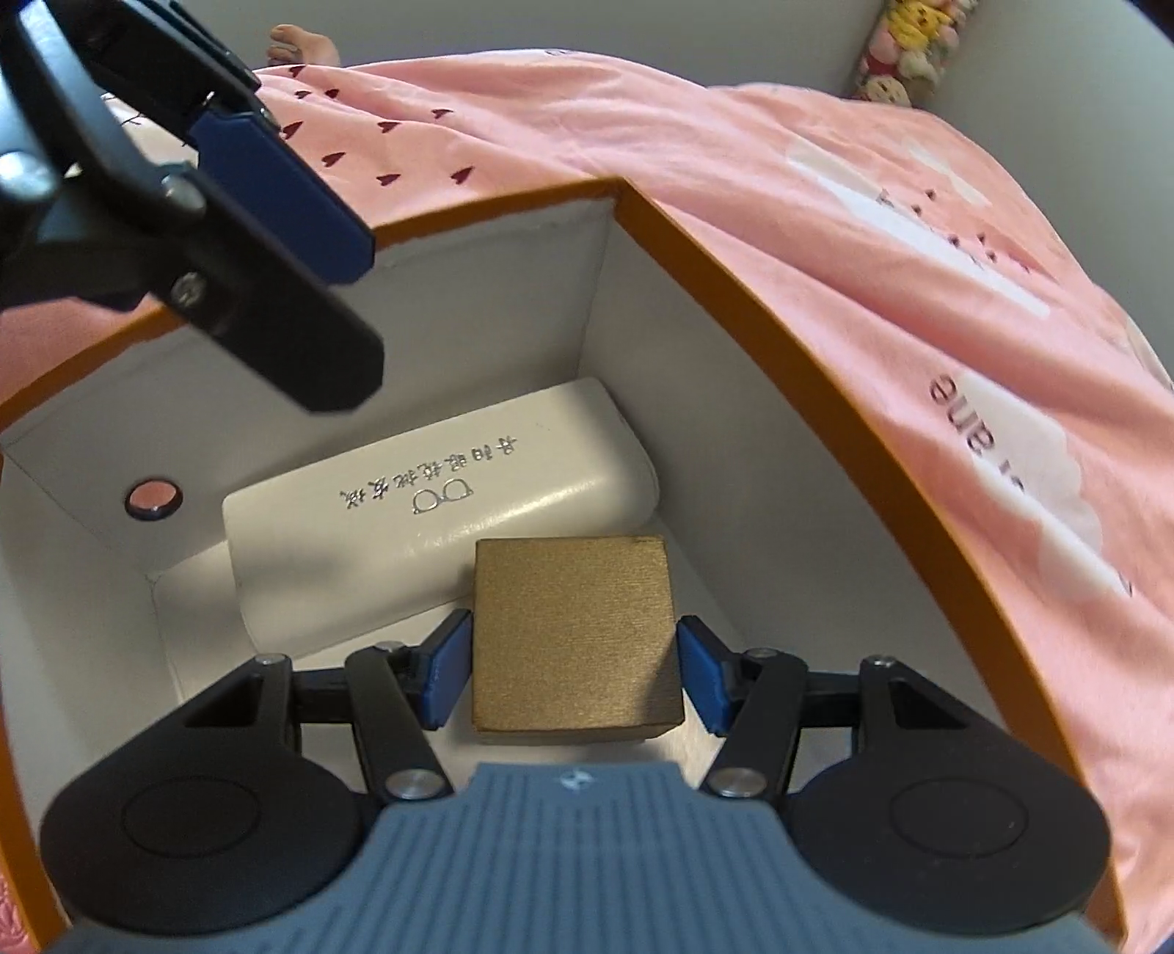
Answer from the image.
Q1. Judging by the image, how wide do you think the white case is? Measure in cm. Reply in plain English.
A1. Best guess: 6.3 cm.

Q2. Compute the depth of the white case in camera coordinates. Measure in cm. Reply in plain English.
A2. 17.9 cm, roughly.

